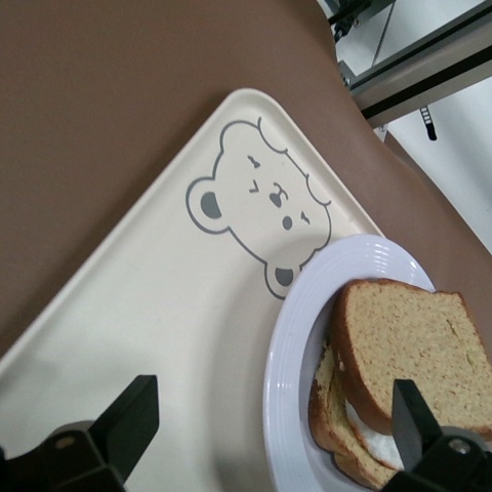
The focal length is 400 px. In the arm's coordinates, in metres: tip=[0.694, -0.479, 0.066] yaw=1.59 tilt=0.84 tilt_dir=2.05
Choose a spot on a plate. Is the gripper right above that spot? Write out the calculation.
Plate: pixel (301, 466)
Going straight down, the gripper lands at: (190, 390)
Gap right in the image ≈ 0.049 m
Gap up in the image ≈ -0.042 m
Image right, in the arm's axes = (cos(yaw), sin(yaw)) = (cos(1.59), sin(1.59)) = (-0.019, 1.000)
Image up, in the arm's axes = (-sin(yaw), cos(yaw)) = (-1.000, -0.019)
Move = gap right × image right + gap up × image up = 0.049 × (-0.019, 1.000) + (-0.042) × (-1.000, -0.019) = (0.041, 0.050) m
New position = tip + move = (0.694, -0.479) + (0.041, 0.050) = (0.735, -0.429) m
Length of the move = √(0.041² + 0.050²) = 0.065 m
Lined up (within 0.02 m)? 0.065 ≥ 0.02, so no
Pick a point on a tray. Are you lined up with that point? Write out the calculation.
Tray: pixel (176, 299)
Going straight down, the gripper lands at: (190, 390)
Gap right in the image ≈ -0.011 m
Gap up in the image ≈ 0.048 m
Image right, in the arm's axes = (cos(yaw), sin(yaw)) = (cos(1.59), sin(1.59)) = (-0.019, 1.000)
Image up, in the arm's axes = (-sin(yaw), cos(yaw)) = (-1.000, -0.019)
Move = gap right × image right + gap up × image up = -0.011 × (-0.019, 1.000) + 0.048 × (-1.000, -0.019) = (-0.048, -0.012) m
New position = tip + move = (0.694, -0.479) + (-0.048, -0.012) = (0.646, -0.491) m
Length of the move = √((-0.048)² + (-0.012)²) = 0.049 m
Lined up (within 0.02 m)? 0.049 ≥ 0.02, so no
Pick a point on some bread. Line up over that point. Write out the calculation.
Bread: pixel (395, 330)
Going straight down, the gripper lands at: (190, 390)
Gap right in the image ≈ 0.123 m
Gap up in the image ≈ 0.032 m
Image right, in the arm's axes = (cos(yaw), sin(yaw)) = (cos(1.59), sin(1.59)) = (-0.019, 1.000)
Image up, in the arm's axes = (-sin(yaw), cos(yaw)) = (-1.000, -0.019)
Move = gap right × image right + gap up × image up = 0.123 × (-0.019, 1.000) + 0.032 × (-1.000, -0.019) = (-0.034, 0.122) m
New position = tip + move = (0.694, -0.479) + (-0.034, 0.122) = (0.660, -0.357) m
Length of the move = √((-0.034)² + 0.122²) = 0.127 m
Lined up already (within 0.02 m)? 0.127 ≥ 0.02, so no
